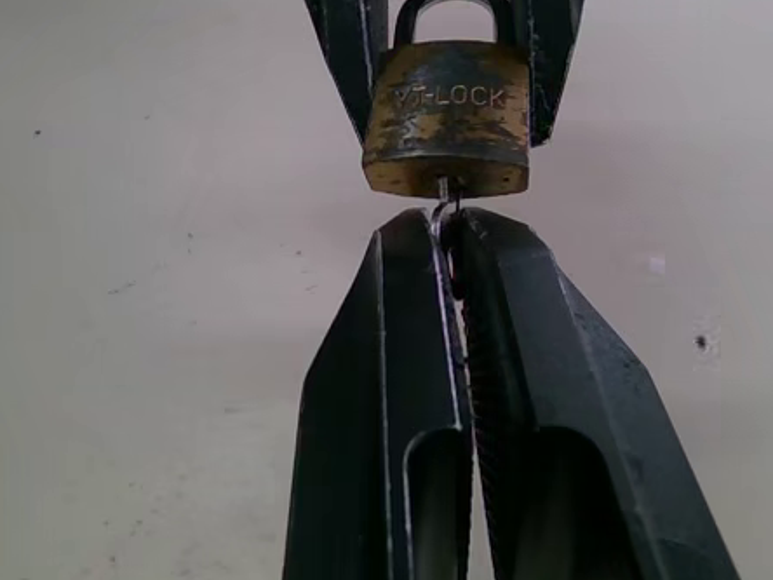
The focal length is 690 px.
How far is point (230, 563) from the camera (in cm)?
15.1
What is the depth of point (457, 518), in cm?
6.4
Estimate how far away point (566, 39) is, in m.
0.10
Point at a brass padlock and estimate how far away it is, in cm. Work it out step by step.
Position in the image: (450, 107)
Endpoints: (374, 88), (527, 91)
Apparent span = sqrt((527 - 374)^2 + (91 - 88)^2) = 153 px
Actual span ≈ 2.2 cm
Depth = focal length * actual span / apparent span = 690 * 2.2 / 153 = 9.9 cm
